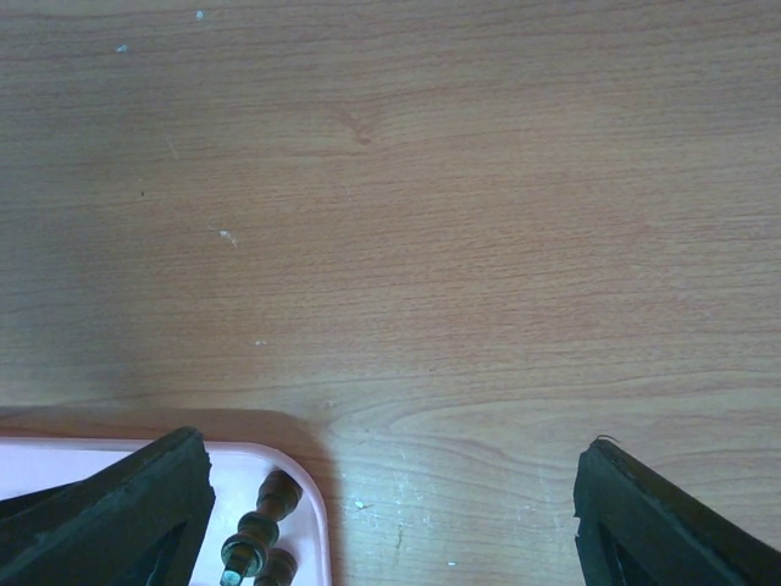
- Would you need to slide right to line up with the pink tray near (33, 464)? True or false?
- false
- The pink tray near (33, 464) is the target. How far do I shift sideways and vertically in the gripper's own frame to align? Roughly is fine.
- 7 in left, 4 in down
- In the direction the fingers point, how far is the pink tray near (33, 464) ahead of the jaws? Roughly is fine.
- 4 in
